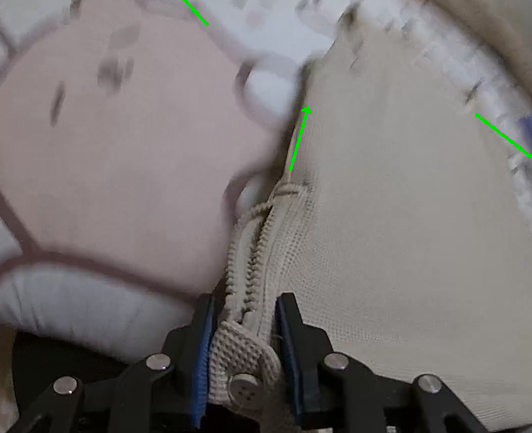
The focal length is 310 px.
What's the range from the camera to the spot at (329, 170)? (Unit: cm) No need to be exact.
24
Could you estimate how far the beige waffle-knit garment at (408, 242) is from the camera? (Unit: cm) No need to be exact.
25
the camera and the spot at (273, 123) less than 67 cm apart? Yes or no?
Yes.
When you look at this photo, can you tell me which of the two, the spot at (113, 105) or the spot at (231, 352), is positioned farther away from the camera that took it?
spot at (113, 105)
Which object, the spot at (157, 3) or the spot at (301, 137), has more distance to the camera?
spot at (157, 3)
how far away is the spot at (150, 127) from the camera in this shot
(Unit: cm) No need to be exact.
22
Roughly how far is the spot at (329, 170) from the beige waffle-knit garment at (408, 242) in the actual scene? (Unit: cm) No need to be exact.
10
